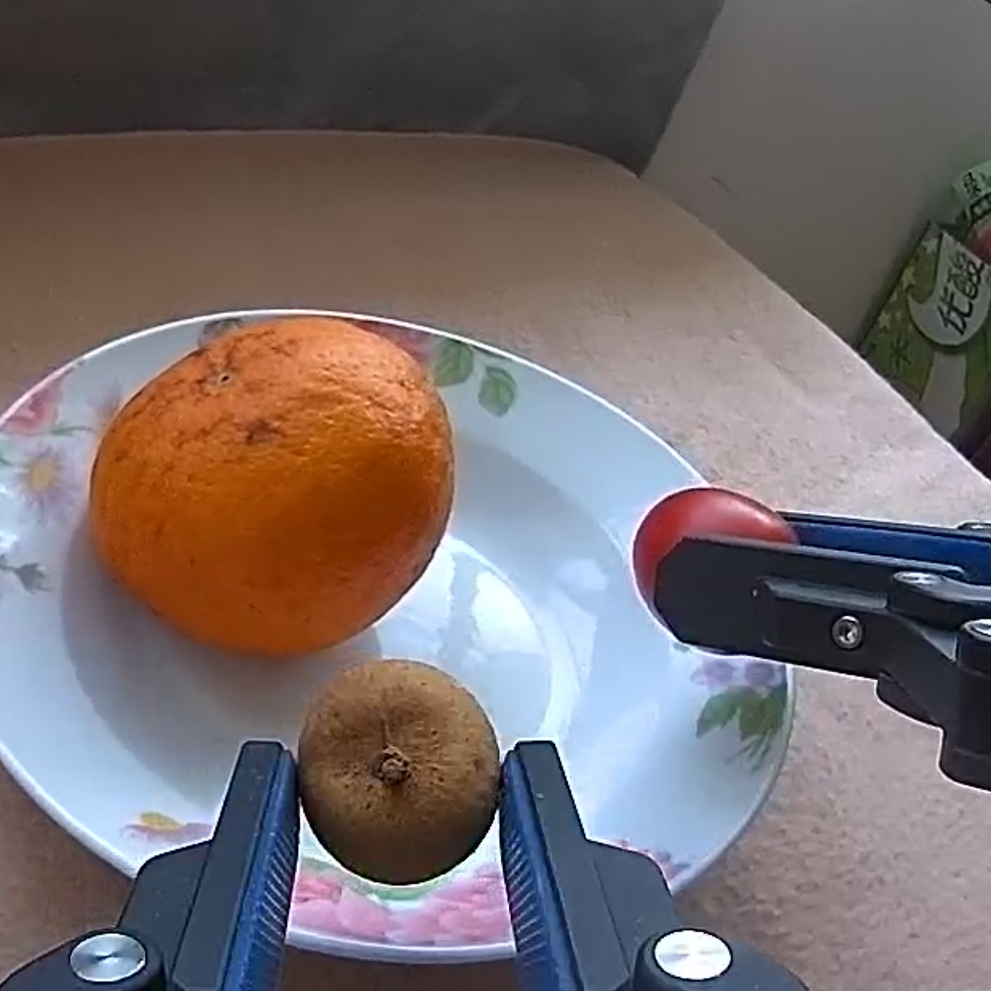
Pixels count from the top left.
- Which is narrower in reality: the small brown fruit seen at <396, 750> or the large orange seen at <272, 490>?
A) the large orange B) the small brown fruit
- B)
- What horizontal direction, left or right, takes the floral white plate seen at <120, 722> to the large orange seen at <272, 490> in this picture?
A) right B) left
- A)
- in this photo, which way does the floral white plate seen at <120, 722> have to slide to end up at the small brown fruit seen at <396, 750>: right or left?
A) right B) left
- A)
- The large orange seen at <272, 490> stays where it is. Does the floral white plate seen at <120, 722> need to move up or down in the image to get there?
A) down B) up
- B)
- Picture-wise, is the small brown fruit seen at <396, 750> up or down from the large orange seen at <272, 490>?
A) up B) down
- B)
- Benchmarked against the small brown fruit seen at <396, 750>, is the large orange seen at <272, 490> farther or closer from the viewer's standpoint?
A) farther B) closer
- A)
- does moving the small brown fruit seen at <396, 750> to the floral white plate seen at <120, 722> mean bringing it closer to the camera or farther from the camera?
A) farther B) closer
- A)
